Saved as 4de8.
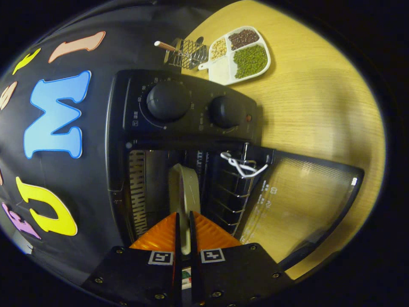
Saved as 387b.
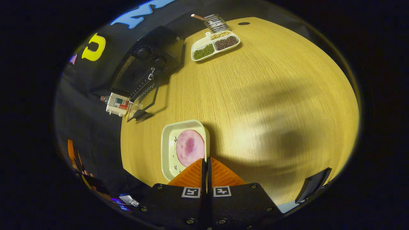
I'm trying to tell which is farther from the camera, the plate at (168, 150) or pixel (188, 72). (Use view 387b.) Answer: The more distant is pixel (188, 72).
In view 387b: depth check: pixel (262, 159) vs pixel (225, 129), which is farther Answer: The farther one is pixel (225, 129).
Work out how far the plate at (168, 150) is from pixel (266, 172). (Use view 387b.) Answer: Straight line: 19.9 cm.
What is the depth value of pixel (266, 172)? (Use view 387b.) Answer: 11.3 cm or so.
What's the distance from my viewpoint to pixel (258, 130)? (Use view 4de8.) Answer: Depth: 19.2 cm.
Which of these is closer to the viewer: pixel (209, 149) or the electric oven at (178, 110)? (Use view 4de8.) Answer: The electric oven at (178, 110) is nearer the lens.
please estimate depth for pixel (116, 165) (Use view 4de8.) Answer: It's roughly 9.2 cm from the lens.
